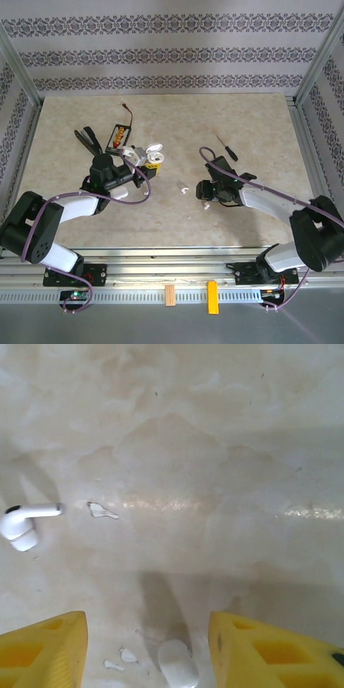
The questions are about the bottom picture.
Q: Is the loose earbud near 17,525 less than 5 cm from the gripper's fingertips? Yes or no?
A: no
